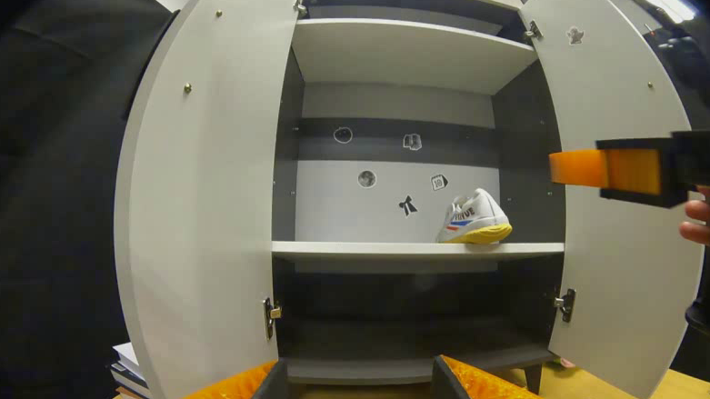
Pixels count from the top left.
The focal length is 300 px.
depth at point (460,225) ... 0.410 metres
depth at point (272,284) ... 0.370 metres
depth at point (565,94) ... 0.374 metres
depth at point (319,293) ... 0.590 metres
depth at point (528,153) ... 0.518 metres
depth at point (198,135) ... 0.197 metres
